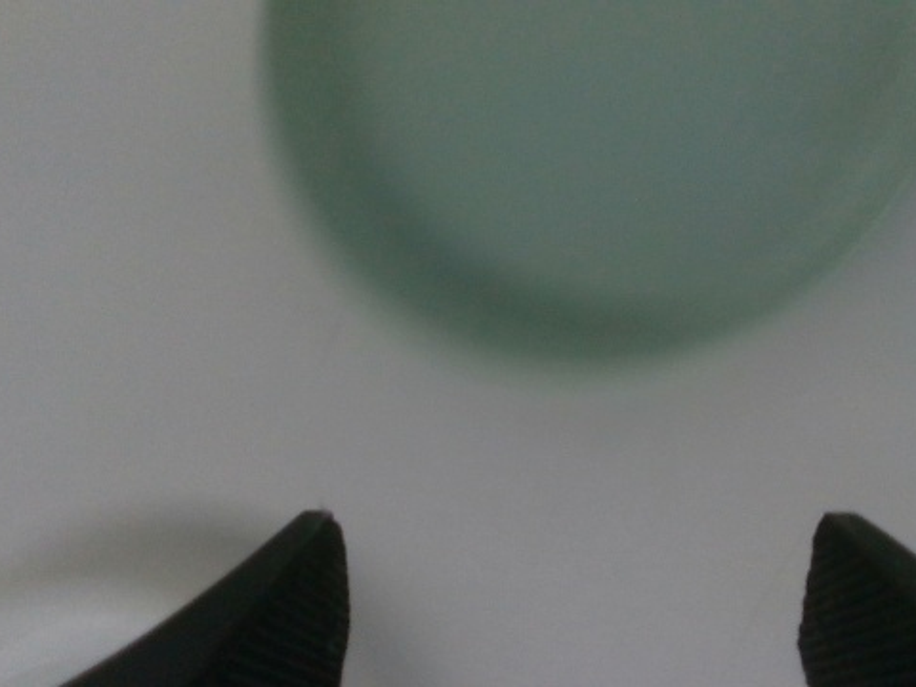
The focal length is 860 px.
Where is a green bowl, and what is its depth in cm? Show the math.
Position in the image: (607, 172)
Edge pixels: (294, 181), (905, 181)
Size in the image = 905 − 294 = 611 px
Real size ≈ 17.0 cm
Depth = focal length × real size / size in the image = 860 × 17.0 / 611 = 23.9 cm
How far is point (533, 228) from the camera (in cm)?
24.1
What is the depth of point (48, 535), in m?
0.257
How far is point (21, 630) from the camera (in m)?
0.251
